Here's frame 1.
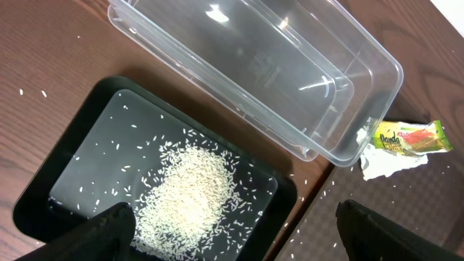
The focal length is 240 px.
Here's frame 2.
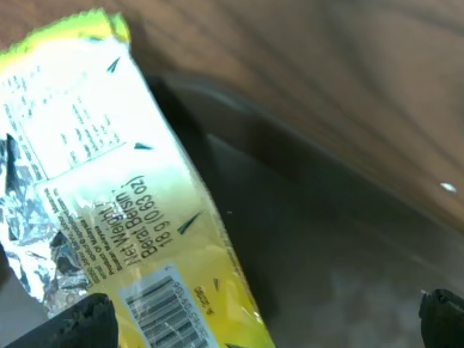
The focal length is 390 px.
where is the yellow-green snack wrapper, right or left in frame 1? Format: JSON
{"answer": "right"}
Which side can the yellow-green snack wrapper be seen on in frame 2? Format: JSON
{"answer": "left"}
